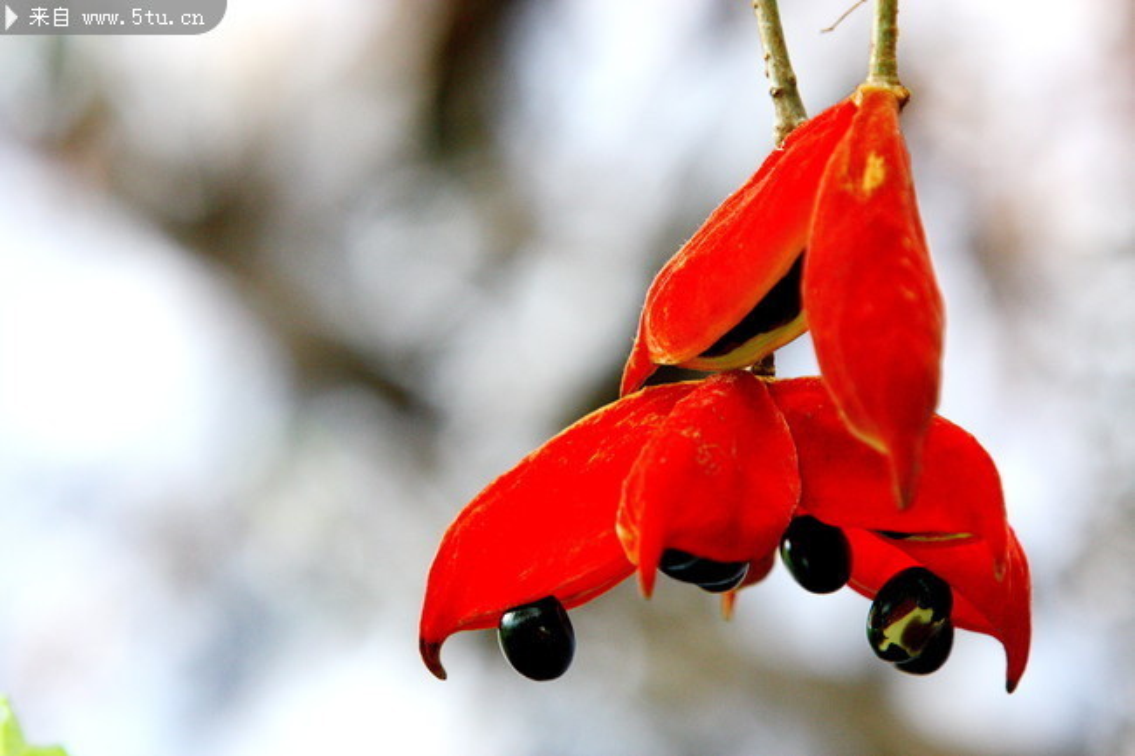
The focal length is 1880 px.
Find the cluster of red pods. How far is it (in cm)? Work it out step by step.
Position in the image: (765, 435)
Endpoints: (440, 676), (933, 283)
Size in pixels = sqrt((933 - 440)^2 + (676 - 283)^2) = 630 px
Physical size ≈ 9.0 cm
Distance = focal length * physical size / size in pixels = 1880 * 9.0 / 630 = 26.9 cm
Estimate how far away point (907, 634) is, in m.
0.279
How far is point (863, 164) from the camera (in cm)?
24.4
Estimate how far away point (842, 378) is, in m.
0.229
